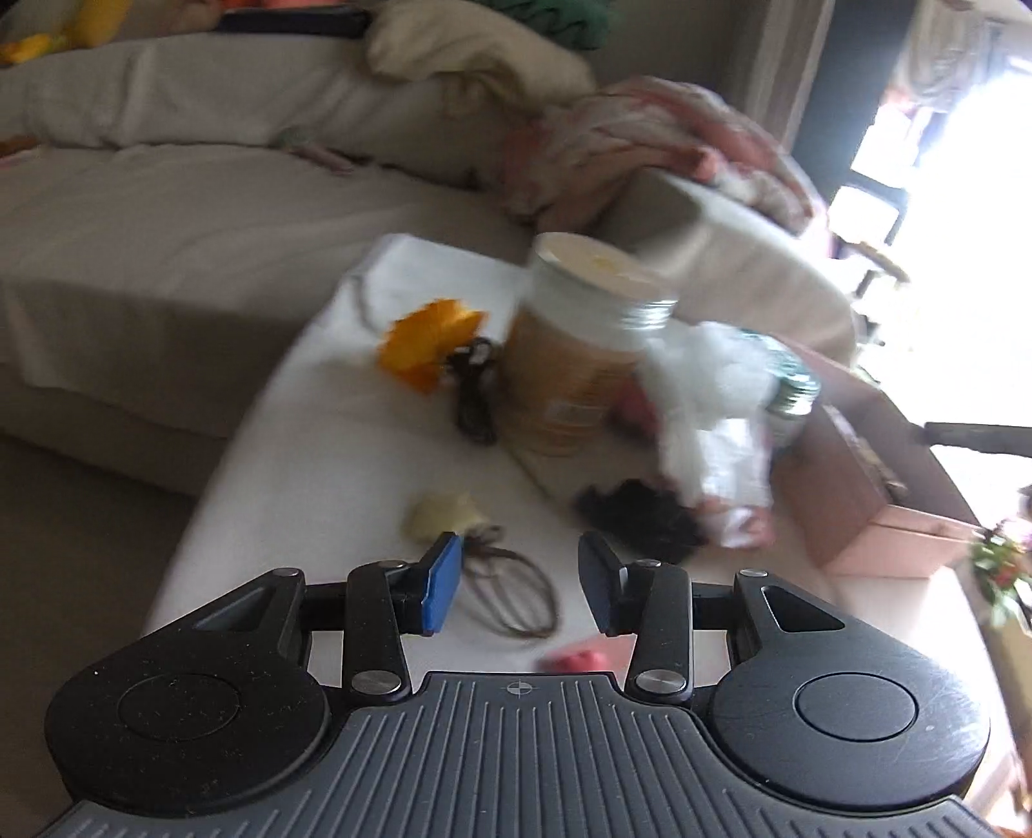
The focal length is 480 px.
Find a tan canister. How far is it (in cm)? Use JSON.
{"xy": [575, 381], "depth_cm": 22.9}
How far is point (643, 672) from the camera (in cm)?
6.5
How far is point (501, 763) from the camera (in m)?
0.048
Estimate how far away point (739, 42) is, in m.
0.686
